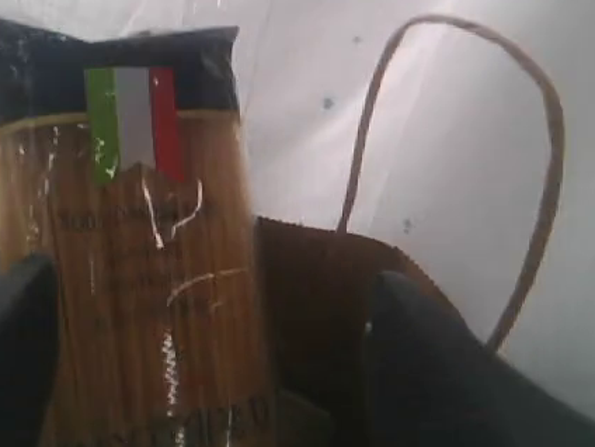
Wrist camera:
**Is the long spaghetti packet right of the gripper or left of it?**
For the long spaghetti packet, it's left.

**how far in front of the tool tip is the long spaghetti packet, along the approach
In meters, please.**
Close to 0.087 m.

